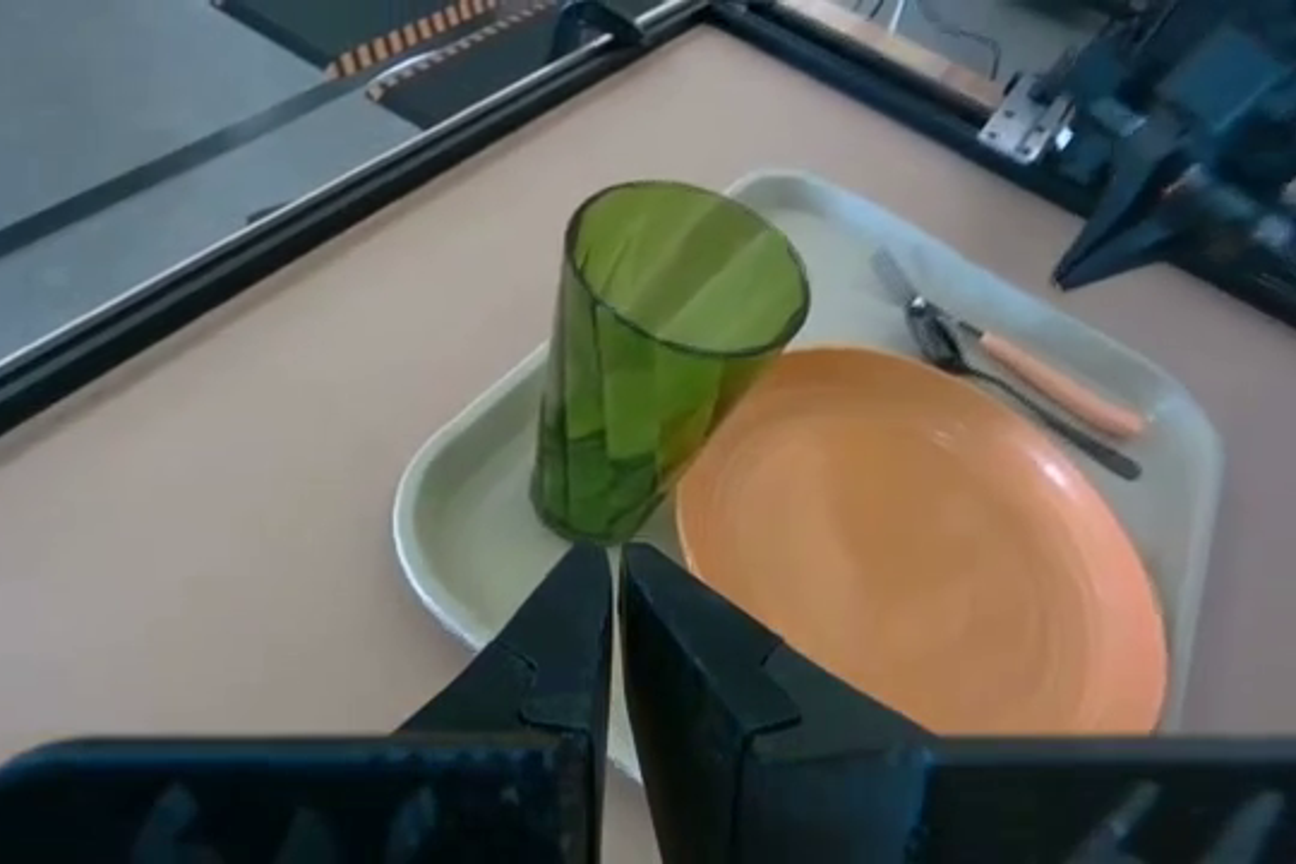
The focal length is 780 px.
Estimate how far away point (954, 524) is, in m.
0.445
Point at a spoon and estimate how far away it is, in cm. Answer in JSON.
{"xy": [934, 337], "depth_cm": 57.6}
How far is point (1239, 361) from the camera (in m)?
0.650
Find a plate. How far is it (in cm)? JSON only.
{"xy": [898, 524], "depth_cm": 44.1}
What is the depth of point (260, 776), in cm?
3.5
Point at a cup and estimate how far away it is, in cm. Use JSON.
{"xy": [685, 286], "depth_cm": 34.1}
